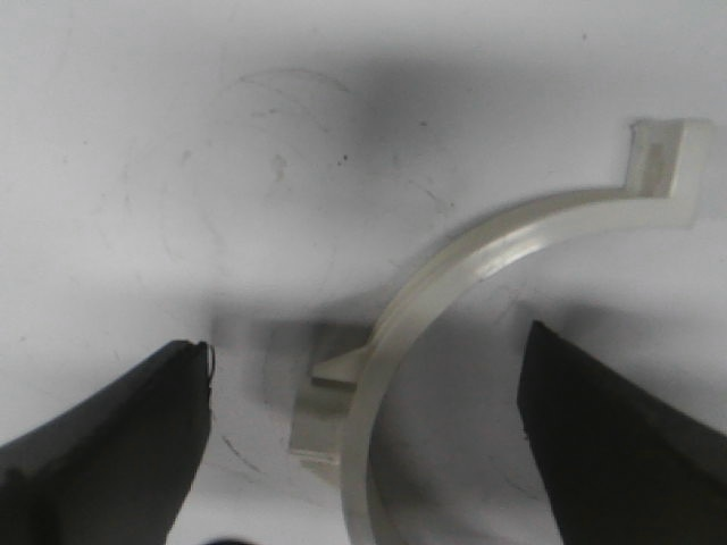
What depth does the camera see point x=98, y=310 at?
Approximately 12.9 centimetres
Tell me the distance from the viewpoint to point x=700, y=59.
Approximately 11.8 centimetres
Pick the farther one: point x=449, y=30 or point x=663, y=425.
Point x=449, y=30
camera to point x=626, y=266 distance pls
Approximately 12.6 centimetres
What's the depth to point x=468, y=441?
Approximately 13.3 centimetres
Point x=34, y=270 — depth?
Approximately 12.8 centimetres
